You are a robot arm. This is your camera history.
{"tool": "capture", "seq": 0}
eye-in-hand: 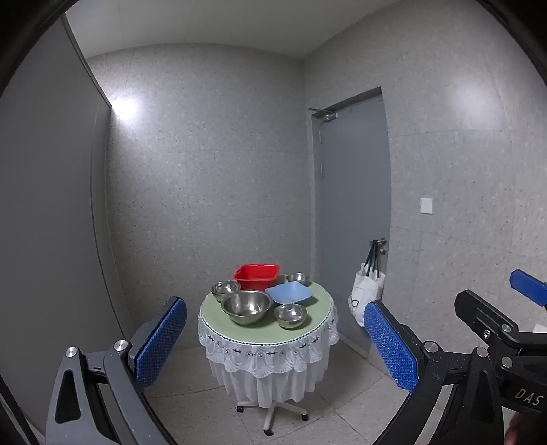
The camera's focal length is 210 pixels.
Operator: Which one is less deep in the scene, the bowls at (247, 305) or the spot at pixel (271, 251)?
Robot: It's the bowls at (247, 305).
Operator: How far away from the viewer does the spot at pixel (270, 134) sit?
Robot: It's about 183 centimetres away.
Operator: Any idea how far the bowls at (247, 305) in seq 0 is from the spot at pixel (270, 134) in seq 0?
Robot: Looks like 155 centimetres.
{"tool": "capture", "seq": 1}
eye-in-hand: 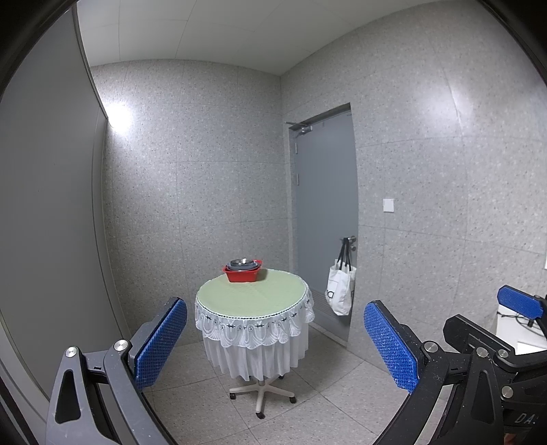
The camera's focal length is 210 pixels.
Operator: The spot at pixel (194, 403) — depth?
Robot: I'd estimate 117 centimetres.
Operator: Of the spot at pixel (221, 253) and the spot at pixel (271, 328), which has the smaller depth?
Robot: The closer one is the spot at pixel (271, 328).
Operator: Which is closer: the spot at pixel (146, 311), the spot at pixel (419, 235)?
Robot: The spot at pixel (419, 235) is closest.
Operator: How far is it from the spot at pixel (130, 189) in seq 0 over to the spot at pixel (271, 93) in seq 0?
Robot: It's about 157 centimetres.
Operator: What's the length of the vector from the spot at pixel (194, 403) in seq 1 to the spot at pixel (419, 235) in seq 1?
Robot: Somewhere around 199 centimetres.
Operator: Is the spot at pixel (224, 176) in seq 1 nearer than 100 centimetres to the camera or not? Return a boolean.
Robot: false
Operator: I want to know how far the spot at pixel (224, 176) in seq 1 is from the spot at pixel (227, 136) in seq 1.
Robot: My estimate is 41 centimetres.
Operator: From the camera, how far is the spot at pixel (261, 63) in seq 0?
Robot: Estimated at 165 centimetres.
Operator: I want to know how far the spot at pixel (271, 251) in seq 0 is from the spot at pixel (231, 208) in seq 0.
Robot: Straight line: 55 centimetres.
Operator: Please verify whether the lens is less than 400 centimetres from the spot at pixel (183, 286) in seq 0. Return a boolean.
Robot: true
